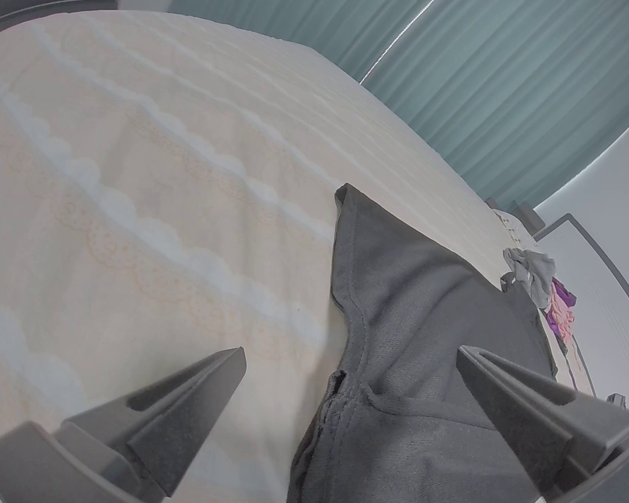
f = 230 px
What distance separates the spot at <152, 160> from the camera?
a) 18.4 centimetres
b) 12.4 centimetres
b
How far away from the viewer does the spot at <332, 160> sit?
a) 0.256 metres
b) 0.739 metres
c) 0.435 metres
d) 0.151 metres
a
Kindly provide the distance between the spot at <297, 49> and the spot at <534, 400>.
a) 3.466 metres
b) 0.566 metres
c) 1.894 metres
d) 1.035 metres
d
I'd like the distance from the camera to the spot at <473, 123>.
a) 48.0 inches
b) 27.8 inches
a
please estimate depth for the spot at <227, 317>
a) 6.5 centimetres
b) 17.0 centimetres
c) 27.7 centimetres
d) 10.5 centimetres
d
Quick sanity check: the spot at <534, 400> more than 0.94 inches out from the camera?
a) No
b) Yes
b
